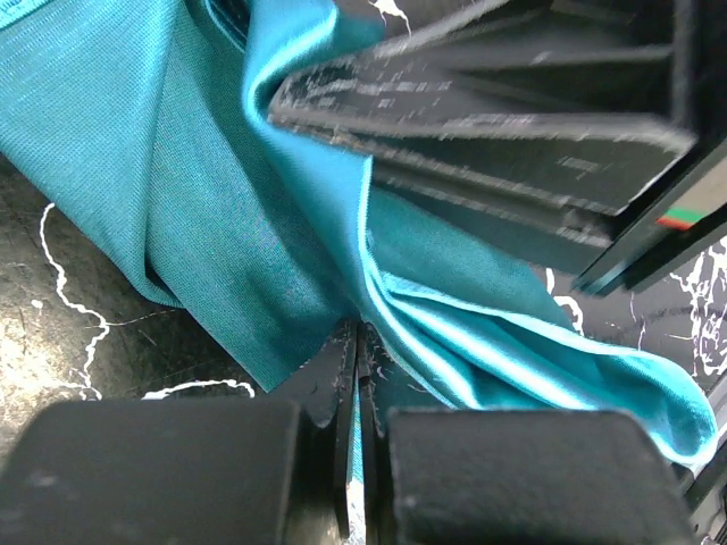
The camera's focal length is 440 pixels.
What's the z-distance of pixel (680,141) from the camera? 7.2 cm
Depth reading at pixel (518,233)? 10.6 cm
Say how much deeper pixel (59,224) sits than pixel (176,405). 7.8 cm
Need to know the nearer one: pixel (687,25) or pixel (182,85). pixel (687,25)
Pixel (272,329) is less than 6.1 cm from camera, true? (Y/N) N
